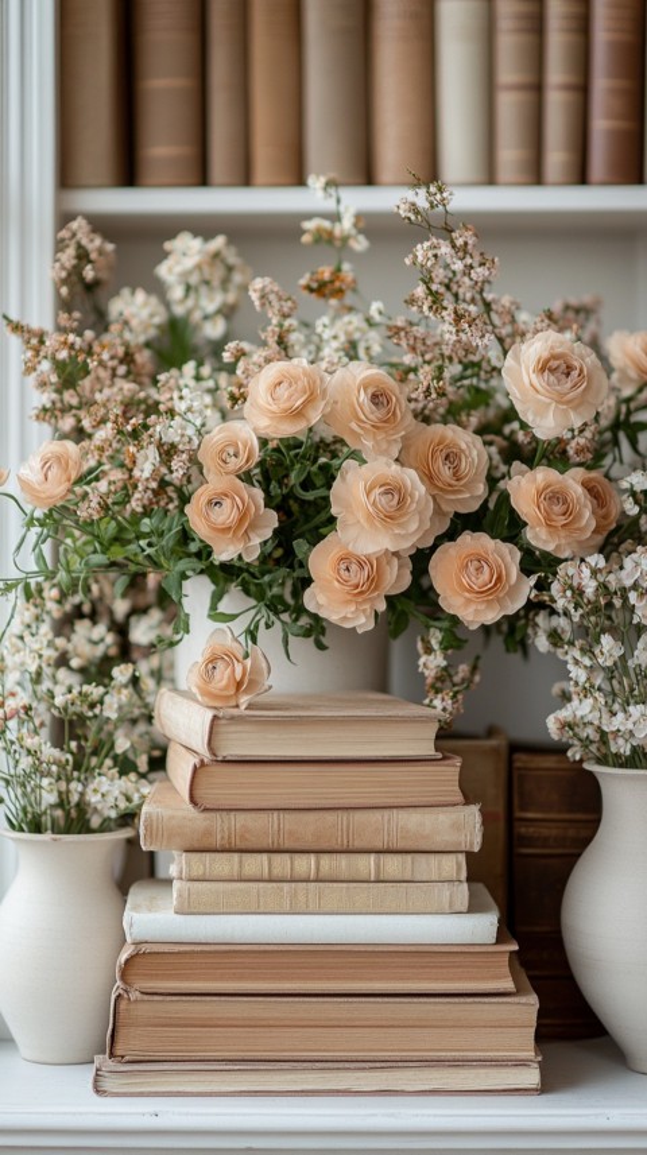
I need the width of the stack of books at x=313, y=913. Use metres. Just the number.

0.247

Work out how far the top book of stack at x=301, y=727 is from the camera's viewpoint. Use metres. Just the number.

1.035

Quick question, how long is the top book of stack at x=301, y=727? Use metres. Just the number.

0.154

